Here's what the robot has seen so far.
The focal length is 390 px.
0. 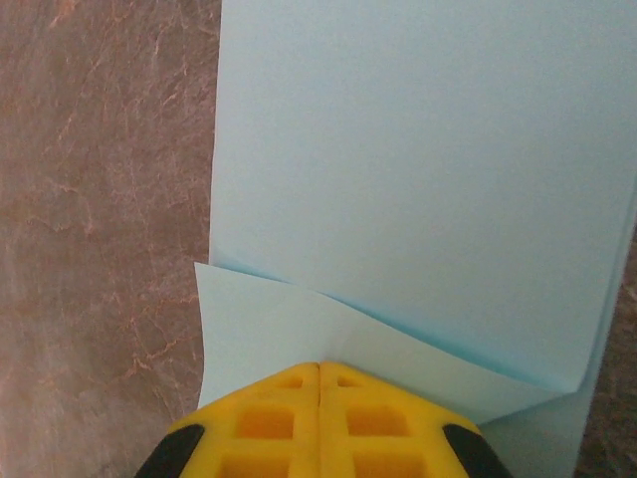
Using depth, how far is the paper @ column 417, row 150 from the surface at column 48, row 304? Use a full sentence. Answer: The surface at column 48, row 304 lies at a distance from the paper @ column 417, row 150 of about 9.6 inches.
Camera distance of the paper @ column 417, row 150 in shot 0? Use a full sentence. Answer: The distance from the camera to the paper @ column 417, row 150 in shot 0 is 3.0 inches.
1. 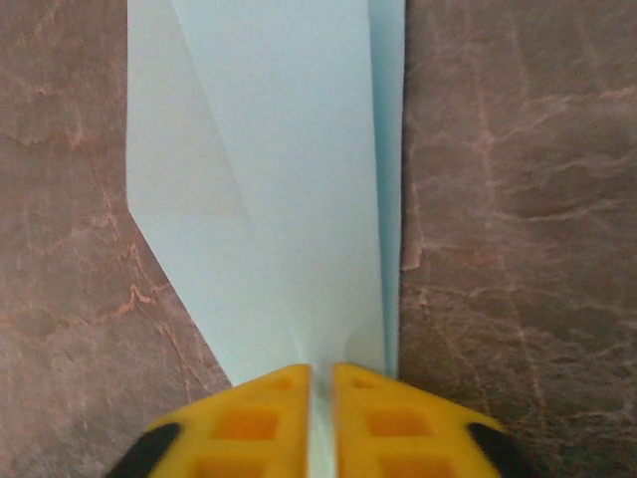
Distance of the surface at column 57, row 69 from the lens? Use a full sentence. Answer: The depth of the surface at column 57, row 69 is 6.1 inches.
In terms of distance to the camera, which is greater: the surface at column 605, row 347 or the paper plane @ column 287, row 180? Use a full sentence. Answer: Given the surface at column 605, row 347 and the paper plane @ column 287, row 180, the farther one from the lens is the paper plane @ column 287, row 180.
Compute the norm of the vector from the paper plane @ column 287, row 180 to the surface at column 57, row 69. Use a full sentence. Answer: A string stretched from the paper plane @ column 287, row 180 to the surface at column 57, row 69 would measure 5.0 inches.
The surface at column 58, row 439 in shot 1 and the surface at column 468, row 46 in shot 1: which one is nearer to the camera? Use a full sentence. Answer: Of the surface at column 58, row 439 in shot 1 and the surface at column 468, row 46 in shot 1, the one in front from the camera's view is the surface at column 468, row 46 in shot 1.
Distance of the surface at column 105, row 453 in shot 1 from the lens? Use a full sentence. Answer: The depth of the surface at column 105, row 453 in shot 1 is 6.3 inches.
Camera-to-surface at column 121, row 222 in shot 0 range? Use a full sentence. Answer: The camera's distance to the surface at column 121, row 222 in shot 0 comes out to 6.2 inches.
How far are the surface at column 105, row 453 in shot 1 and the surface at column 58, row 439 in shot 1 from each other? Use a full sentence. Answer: The distance from the surface at column 105, row 453 in shot 1 to the surface at column 58, row 439 in shot 1 is 1.6 inches.
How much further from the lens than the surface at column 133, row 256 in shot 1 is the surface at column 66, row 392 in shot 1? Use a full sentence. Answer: With the surface at column 133, row 256 in shot 1 set to zero depth, the surface at column 66, row 392 in shot 1 sits at 1.4 inches.
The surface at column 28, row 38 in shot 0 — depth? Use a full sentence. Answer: The surface at column 28, row 38 in shot 0 has a depth from the camera of 8.4 inches.
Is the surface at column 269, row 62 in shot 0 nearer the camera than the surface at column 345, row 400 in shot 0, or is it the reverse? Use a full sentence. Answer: Of the surface at column 269, row 62 in shot 0 and the surface at column 345, row 400 in shot 0, the one in front from the camera's view is the surface at column 345, row 400 in shot 0.
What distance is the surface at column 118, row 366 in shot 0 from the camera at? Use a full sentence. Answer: Seen from the camera, the surface at column 118, row 366 in shot 0 lies at a depth of 6.8 inches.
